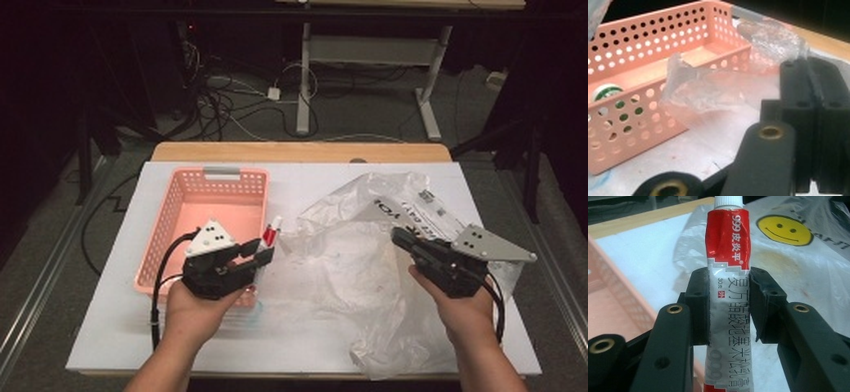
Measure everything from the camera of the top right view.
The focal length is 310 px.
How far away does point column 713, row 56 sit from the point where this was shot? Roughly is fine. 21 in
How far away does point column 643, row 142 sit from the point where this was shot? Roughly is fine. 14 in
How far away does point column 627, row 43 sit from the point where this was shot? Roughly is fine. 20 in
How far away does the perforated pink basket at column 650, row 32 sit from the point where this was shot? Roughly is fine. 20 in
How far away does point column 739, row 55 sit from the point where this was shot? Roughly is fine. 15 in
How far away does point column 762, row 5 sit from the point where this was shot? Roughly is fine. 61 in
